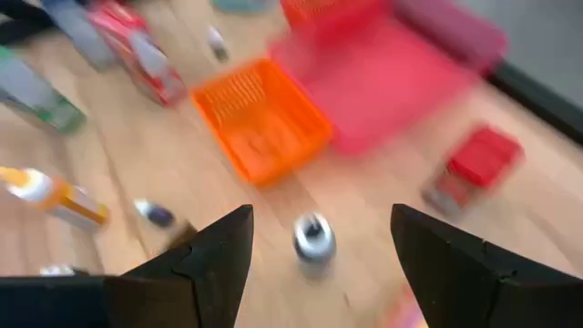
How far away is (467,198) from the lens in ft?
0.92

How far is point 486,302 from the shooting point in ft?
0.20

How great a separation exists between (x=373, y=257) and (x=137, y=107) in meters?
0.39

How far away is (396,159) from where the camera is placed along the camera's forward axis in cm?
35.8

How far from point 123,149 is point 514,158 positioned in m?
0.45

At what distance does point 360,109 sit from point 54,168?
1.379 ft

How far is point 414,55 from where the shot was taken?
0.44 metres

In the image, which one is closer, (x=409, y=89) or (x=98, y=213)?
(x=98, y=213)

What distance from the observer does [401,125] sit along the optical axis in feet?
1.26

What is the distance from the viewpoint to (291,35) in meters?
0.40

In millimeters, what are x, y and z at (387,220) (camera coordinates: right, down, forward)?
(103, 61, 322)

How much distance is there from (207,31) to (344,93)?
273mm

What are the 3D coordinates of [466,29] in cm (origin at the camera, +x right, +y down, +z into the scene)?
(23.2, -18.1, 39.0)

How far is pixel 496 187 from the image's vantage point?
0.33 metres

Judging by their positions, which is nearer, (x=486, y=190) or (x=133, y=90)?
(x=486, y=190)

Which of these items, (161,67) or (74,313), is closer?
(74,313)

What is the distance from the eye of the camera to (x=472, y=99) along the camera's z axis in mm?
392

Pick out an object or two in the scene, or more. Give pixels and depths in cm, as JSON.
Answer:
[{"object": "silver-capped bottle", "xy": [311, 239], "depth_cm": 23.4}]
